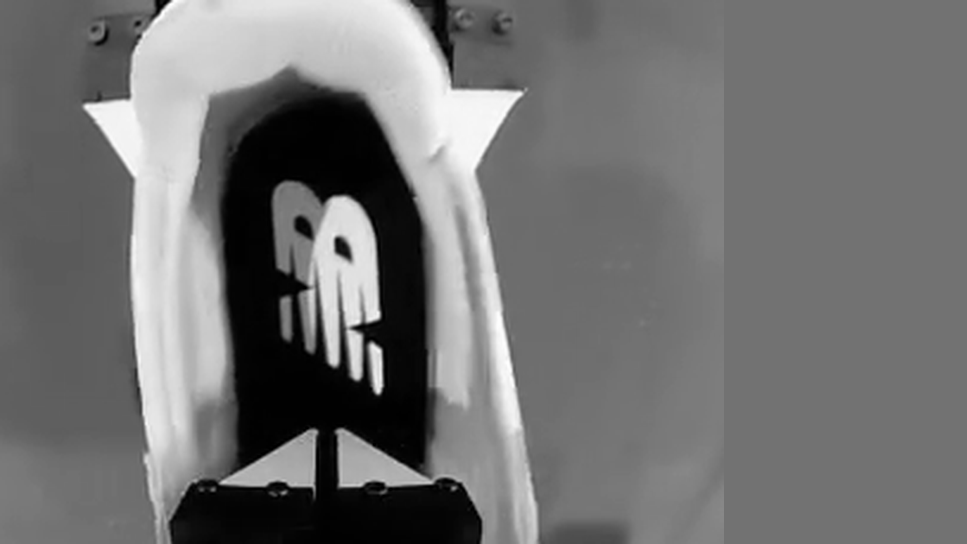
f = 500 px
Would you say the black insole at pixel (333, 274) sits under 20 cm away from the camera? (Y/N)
Y.
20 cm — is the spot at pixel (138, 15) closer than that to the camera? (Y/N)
Y.
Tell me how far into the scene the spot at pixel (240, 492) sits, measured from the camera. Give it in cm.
8.5 cm.
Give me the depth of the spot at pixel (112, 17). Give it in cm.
10.2 cm.
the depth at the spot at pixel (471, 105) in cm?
12.3 cm.
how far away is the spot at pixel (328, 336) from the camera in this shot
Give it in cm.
13.6 cm.
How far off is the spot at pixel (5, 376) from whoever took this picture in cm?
16.6 cm.
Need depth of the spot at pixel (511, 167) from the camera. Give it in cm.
17.4 cm.
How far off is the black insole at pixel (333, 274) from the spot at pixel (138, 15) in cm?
8.5 cm.
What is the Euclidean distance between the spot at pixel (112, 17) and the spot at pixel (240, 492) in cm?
11.3 cm.
